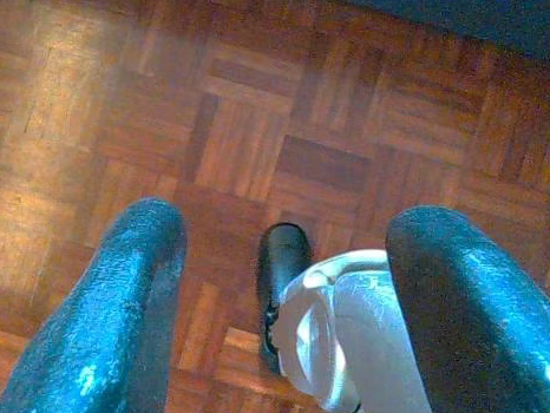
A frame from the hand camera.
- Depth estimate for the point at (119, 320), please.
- 2.4 inches.
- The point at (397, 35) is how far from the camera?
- 26.5 inches.
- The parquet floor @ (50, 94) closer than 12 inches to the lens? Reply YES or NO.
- NO
